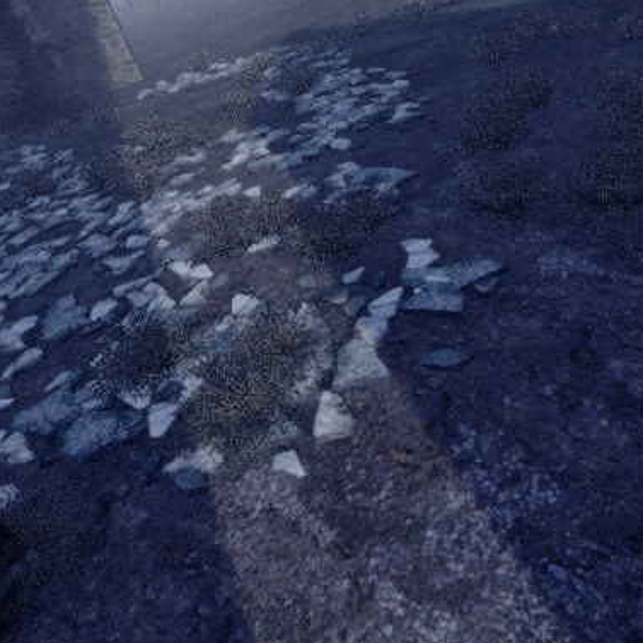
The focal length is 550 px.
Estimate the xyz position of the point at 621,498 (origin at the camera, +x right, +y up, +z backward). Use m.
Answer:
(1.76, -1.04, -3.03)

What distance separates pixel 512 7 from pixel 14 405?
46.7ft

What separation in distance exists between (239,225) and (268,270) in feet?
3.70

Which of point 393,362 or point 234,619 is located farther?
point 393,362

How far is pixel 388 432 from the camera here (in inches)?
156

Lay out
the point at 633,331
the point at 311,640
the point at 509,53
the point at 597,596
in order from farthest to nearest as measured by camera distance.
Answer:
the point at 509,53 > the point at 633,331 > the point at 311,640 > the point at 597,596

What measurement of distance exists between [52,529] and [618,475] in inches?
150

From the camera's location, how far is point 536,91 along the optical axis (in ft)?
26.6

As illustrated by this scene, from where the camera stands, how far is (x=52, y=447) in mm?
4895

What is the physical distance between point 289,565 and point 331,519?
39 cm

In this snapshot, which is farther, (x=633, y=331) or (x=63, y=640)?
(x=633, y=331)

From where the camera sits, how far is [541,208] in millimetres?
5852

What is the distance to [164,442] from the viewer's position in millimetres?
4613

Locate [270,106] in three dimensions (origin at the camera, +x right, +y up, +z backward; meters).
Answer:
(-1.11, 4.78, -12.67)

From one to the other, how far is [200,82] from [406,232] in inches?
518

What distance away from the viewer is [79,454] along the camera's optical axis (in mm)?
4675

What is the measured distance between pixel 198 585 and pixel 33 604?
108 centimetres

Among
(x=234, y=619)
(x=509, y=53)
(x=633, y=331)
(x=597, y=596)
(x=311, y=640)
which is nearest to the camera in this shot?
(x=597, y=596)

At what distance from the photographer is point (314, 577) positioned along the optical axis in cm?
323

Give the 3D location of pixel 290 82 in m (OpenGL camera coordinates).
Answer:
(-0.65, 5.32, -12.68)

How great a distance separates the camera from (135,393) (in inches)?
203

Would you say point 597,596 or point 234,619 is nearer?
point 597,596

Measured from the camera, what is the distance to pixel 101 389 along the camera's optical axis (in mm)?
4905
